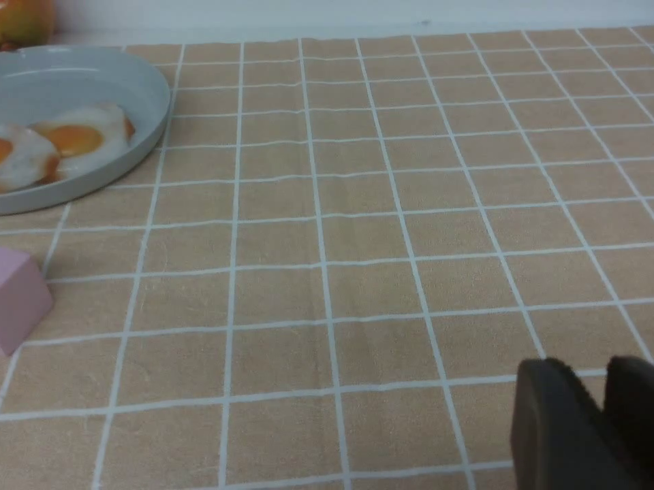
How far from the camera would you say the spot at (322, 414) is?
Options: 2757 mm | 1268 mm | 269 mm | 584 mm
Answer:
269 mm
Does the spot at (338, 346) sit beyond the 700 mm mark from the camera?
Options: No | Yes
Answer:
No
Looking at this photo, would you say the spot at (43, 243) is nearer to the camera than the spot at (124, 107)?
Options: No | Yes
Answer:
Yes
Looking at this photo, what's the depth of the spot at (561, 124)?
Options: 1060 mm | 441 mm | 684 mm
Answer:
441 mm
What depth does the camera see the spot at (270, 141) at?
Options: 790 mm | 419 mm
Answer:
419 mm
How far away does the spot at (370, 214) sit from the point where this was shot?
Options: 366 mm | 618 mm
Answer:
366 mm
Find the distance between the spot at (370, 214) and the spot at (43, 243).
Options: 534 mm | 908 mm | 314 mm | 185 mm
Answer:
185 mm
